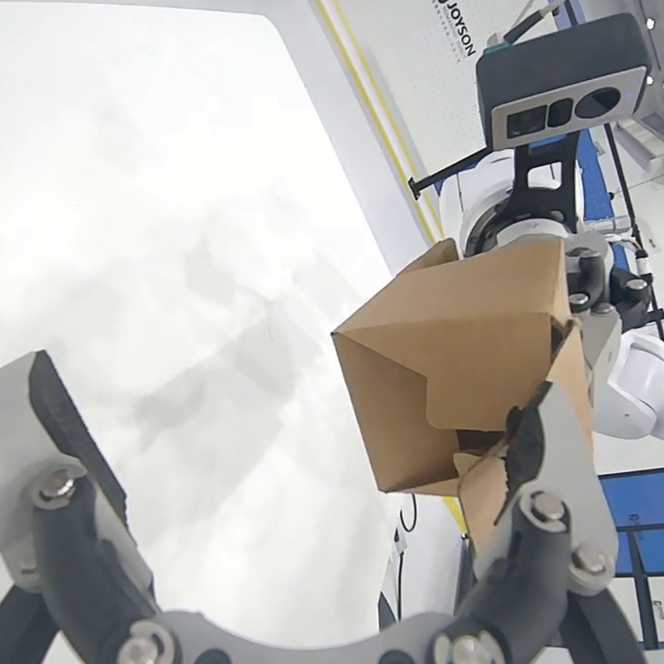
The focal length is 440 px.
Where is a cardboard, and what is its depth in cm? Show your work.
Pixel: (456, 342)
Endpoints: (352, 403), (583, 361)
Size in pixels = √((583 - 352)² + (403 - 361)²) = 235 px
Actual size ≈ 8.0 cm
Distance from the camera = focal length · actual size / size in pixels = 440 · 8.0 / 235 = 15.0 cm
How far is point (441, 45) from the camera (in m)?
2.418
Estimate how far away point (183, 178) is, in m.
0.360
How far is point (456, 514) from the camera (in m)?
2.192
